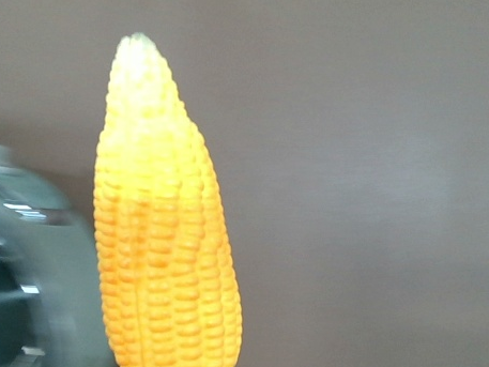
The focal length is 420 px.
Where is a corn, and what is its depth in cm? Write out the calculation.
Pixel: (171, 311)
Endpoints: (99, 271), (230, 257)
Size in pixels = sqrt((230 - 99)^2 + (271 - 257)^2) = 132 px
Actual size: about 4.2 cm
Distance = focal length * actual size / size in pixels = 420 * 4.2 / 132 = 13.4 cm
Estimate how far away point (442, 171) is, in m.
0.355
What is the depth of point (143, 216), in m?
0.122
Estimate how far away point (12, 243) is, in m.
0.252
